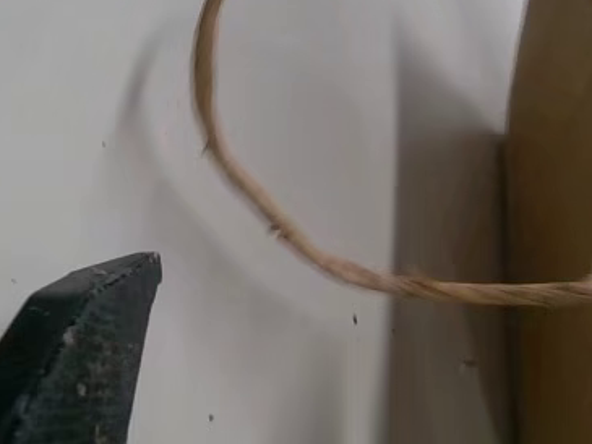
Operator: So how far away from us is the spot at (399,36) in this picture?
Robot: It's 9.8 inches away.
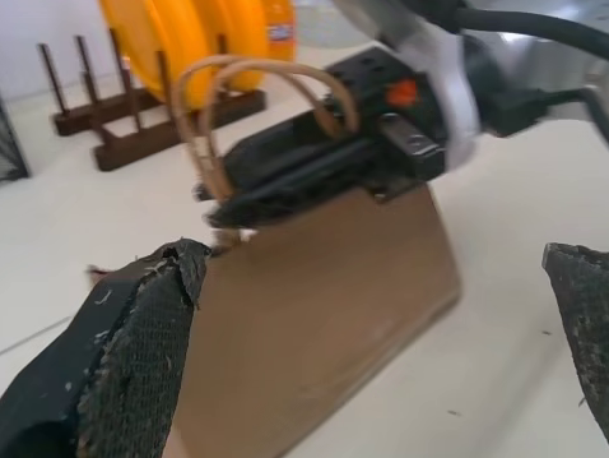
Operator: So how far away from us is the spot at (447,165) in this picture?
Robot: It's 8.1 inches away.
